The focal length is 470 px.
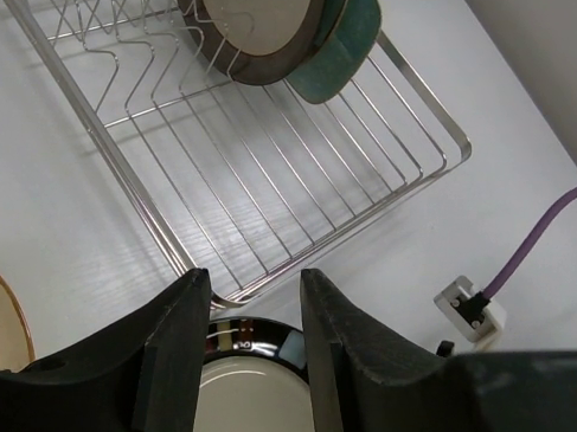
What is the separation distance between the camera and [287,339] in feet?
1.314

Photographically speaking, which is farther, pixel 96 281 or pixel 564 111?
pixel 564 111

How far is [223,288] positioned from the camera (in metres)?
0.422

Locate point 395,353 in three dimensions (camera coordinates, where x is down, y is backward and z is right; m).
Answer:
(0.023, -0.079, 0.018)

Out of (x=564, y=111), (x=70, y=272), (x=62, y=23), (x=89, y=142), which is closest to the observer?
(x=70, y=272)

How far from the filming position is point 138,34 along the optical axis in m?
0.502

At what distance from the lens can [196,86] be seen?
501 millimetres

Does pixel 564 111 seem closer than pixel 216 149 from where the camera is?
No

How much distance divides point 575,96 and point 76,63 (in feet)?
2.279

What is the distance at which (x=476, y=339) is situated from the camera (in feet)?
1.091

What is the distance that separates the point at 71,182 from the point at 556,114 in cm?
70.3

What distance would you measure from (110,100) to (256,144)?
0.154 metres

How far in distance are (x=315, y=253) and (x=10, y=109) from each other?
31.9cm

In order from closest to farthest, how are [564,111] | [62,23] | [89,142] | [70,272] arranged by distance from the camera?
[70,272], [89,142], [62,23], [564,111]

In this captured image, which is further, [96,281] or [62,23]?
[62,23]

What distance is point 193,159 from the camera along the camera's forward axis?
464mm

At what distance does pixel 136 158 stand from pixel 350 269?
9.47 inches

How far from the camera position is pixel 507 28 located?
30.20 inches

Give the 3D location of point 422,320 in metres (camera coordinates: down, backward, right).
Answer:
(0.110, -0.489, 0.140)

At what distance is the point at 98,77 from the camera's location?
1.519 ft

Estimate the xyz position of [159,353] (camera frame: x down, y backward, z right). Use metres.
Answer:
(0.025, -0.083, -0.024)

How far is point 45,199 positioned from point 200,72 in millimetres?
218

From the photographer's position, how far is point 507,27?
2.516 ft
